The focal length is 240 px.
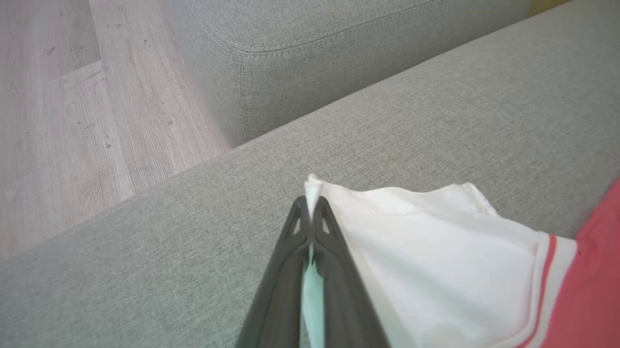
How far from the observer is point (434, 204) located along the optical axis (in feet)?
0.44

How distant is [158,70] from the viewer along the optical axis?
2.258ft

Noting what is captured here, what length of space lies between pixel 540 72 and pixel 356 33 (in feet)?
0.61

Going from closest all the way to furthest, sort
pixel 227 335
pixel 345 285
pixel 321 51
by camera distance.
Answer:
pixel 345 285 < pixel 227 335 < pixel 321 51

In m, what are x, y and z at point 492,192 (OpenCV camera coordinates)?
(0.112, 0.005, 0.142)

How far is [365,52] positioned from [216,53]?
0.586 feet

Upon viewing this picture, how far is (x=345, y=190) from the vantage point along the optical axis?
139 mm

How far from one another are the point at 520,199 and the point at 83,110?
3.075ft

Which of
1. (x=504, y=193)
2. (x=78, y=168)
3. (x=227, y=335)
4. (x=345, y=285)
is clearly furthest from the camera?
(x=78, y=168)

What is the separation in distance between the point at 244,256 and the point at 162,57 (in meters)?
0.83

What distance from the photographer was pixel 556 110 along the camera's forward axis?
0.17 meters

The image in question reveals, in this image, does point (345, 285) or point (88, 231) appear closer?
point (345, 285)

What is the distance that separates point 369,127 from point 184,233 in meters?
0.14

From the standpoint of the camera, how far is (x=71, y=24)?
76.4cm

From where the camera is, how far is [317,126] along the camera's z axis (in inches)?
7.22

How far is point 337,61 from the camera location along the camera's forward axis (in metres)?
0.28

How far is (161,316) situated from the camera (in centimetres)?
12.2

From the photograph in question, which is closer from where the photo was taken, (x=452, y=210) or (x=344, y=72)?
(x=452, y=210)

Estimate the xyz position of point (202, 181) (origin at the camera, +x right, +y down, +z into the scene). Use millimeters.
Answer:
(-75, -2, 163)

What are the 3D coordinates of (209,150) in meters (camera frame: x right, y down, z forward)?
(-0.252, -0.087, 0.593)

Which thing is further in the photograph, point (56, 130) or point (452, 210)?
point (56, 130)

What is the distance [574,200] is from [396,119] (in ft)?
0.40

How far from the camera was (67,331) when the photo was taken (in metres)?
0.12
